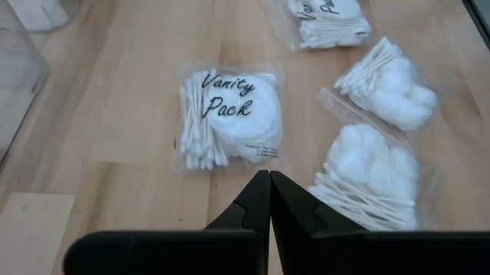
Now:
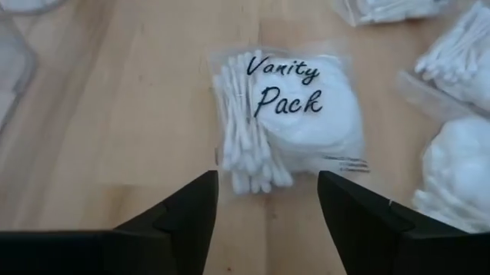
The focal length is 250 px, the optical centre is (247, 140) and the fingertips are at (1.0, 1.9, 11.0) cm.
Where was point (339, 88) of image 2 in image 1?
[266, 99]
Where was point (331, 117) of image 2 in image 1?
[256, 119]
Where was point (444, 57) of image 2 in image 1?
[353, 79]
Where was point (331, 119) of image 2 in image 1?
[256, 120]
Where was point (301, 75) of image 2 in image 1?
[240, 89]
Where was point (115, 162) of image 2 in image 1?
[105, 146]
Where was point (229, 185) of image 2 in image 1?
[184, 163]
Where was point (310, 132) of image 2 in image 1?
[239, 129]
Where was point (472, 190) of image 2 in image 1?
[350, 172]
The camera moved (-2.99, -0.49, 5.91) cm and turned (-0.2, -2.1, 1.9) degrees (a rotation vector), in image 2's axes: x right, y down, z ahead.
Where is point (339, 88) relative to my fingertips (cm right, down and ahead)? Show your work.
Same point in image 1: (266, 99)
Lens distortion: small
With the camera's turn undone = (266, 99) rotated by (0.2, 2.1, -1.9) degrees = (274, 97)
Shift in x = 274 - 339 = -65 px
Pixels from centre = 274 - 247 = 27 px
Depth = (focal length × move right - pixels from centre × move ahead) / shift = (250 × (-2.99) - 27 × 5.91) / (-65) = (-747.5 - 159.57) / (-65) = -907.07 / (-65) = 14.0 cm
Right of the camera = (x - centre x) × depth / focal length = (339 - 247) × 14.0 / 250 = 5.2 cm
Down from the camera = (y - centre y) × depth / focal length = (88 - 140) × 14.0 / 250 = -2.9 cm
Offset = (right, down, depth) - fingertips = (5.2, -2.9, 14.0) - (1.0, 1.9, 11.0) = (4.2, -4.8, 3.0) cm
Would closing now pinch that exact spot? no
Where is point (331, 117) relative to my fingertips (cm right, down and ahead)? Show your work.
Same point in image 1: (256, 119)
Lens distortion: small
With the camera's turn undone = (256, 119) rotated by (0.2, 2.1, -1.9) degrees = (264, 118)
Shift in x = 264 - 331 = -67 px
Pixels from centre = 264 - 247 = 17 px
Depth = (focal length × move right - pixels from centre × move ahead) / shift = (250 × (-2.99) - 17 × 5.91) / (-67) = (-747.5 - 100.47) / (-67) = -847.97 / (-67) = 12.7 cm
Right of the camera = (x - centre x) × depth / focal length = (331 - 247) × 12.7 / 250 = 4.3 cm
Down from the camera = (y - centre y) × depth / focal length = (117 - 140) × 12.7 / 250 = -1.2 cm
Offset = (right, down, depth) - fingertips = (4.3, -1.2, 12.7) - (1.0, 1.9, 11.0) = (3.3, -3.1, 1.7) cm
Would closing now pinch that exact spot? no
